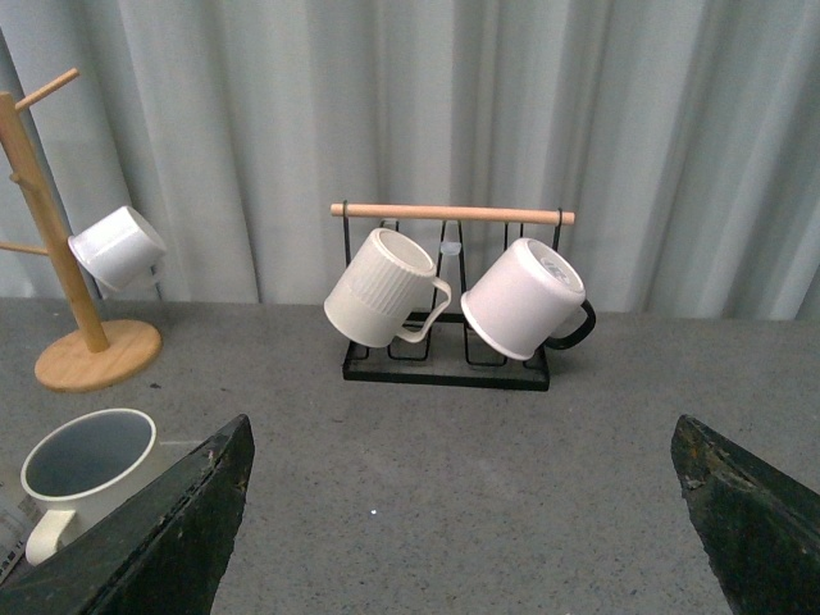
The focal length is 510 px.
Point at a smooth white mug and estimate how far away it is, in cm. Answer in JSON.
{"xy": [121, 246], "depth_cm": 52.3}
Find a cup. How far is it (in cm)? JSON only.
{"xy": [388, 276], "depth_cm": 47.5}
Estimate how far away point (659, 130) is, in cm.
57.3
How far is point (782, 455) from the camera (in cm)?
46.7
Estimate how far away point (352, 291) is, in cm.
49.5
